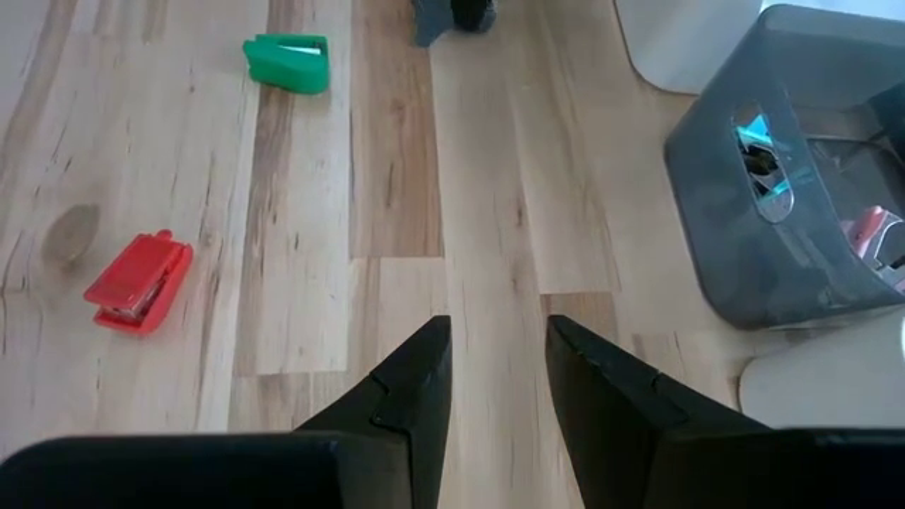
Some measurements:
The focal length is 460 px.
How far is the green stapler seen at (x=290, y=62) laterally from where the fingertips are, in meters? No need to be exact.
Roughly 0.09 meters left.
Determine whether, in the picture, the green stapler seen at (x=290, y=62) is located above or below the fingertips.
In the picture, the green stapler seen at (x=290, y=62) is above the fingertips.
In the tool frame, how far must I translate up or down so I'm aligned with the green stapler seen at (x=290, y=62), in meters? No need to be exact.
Shift 0.07 meters up.
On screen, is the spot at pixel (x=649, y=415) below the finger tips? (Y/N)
Y.
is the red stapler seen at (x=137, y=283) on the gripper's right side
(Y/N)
N
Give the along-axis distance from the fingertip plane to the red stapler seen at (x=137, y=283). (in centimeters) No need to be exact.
5 centimeters from the fingertips.
